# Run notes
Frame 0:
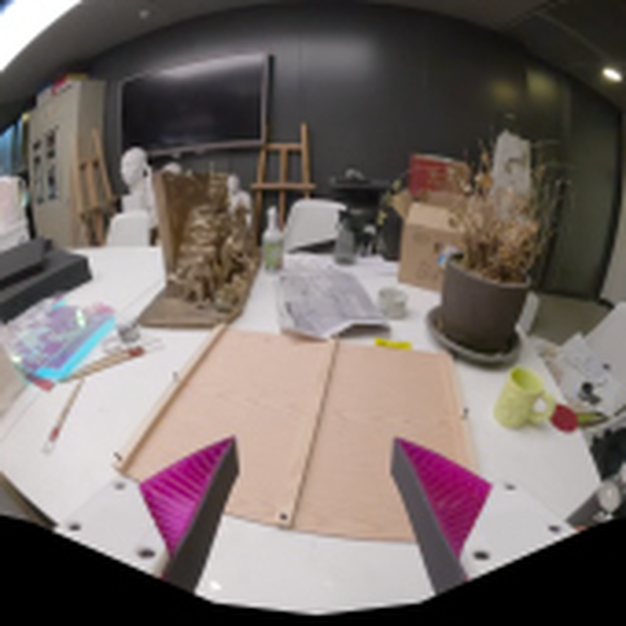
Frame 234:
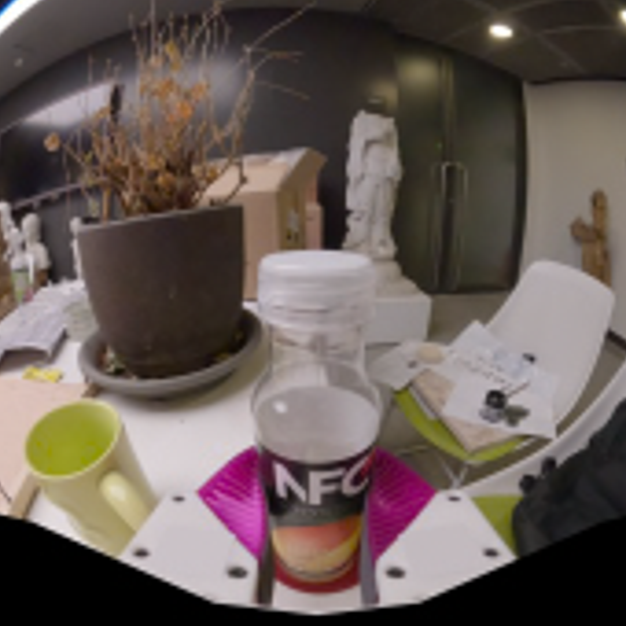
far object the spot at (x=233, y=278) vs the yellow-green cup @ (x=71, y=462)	The spot at (x=233, y=278).
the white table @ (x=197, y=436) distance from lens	285 millimetres.
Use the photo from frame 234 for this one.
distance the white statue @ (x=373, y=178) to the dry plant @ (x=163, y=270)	1862 millimetres.
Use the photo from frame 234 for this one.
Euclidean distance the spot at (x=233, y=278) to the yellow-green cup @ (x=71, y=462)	272 millimetres.
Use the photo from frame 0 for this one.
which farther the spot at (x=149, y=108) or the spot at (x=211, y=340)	The spot at (x=149, y=108).
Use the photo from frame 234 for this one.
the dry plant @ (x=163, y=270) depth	298 millimetres.
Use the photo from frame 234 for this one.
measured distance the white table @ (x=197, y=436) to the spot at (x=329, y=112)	2610 millimetres.
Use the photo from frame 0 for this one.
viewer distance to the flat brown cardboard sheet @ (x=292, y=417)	542 millimetres.
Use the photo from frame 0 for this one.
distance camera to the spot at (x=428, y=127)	2263 millimetres.
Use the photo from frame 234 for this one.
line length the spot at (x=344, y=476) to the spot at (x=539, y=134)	3983 millimetres.
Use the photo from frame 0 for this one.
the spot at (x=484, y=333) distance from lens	664 millimetres.
